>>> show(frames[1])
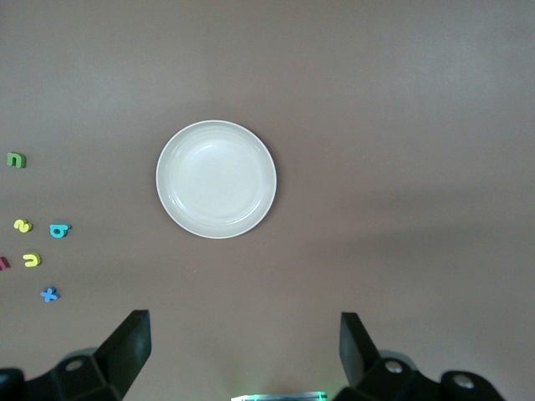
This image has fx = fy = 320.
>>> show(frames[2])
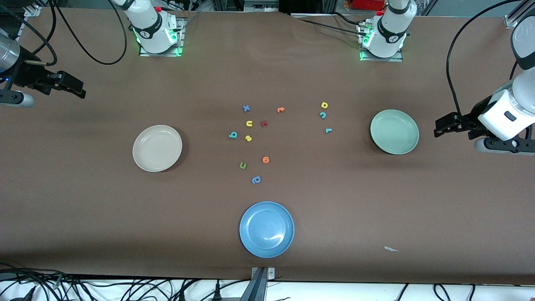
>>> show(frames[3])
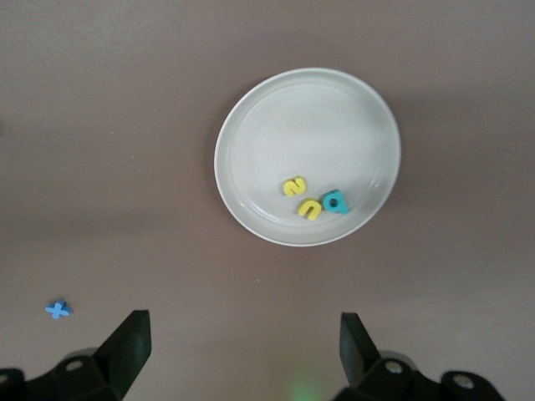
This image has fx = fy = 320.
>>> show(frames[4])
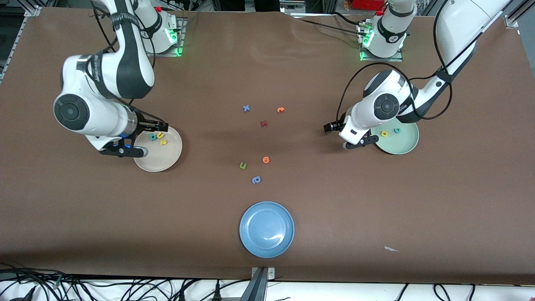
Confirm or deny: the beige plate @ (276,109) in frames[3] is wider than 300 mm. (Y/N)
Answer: N
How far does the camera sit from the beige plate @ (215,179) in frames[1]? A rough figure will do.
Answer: 554 mm
